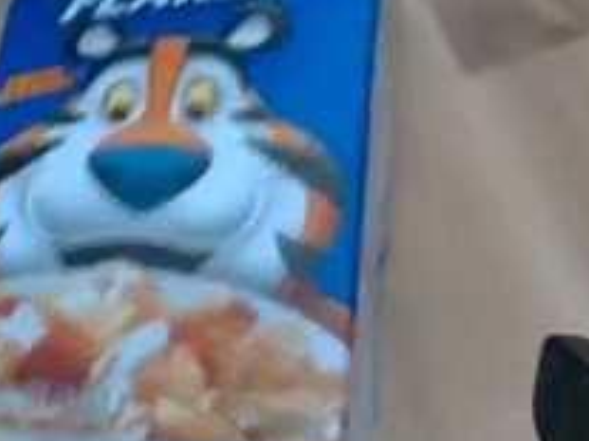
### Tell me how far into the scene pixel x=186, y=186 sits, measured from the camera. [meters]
0.152 m, roughly.

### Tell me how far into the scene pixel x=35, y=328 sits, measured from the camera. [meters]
0.147 m, roughly.

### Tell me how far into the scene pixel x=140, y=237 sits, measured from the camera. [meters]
0.150 m, roughly.

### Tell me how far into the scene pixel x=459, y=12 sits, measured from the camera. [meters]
0.212 m, roughly.

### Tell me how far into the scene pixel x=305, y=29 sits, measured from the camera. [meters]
0.163 m, roughly.

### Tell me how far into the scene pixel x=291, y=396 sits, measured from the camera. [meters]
0.137 m, roughly.

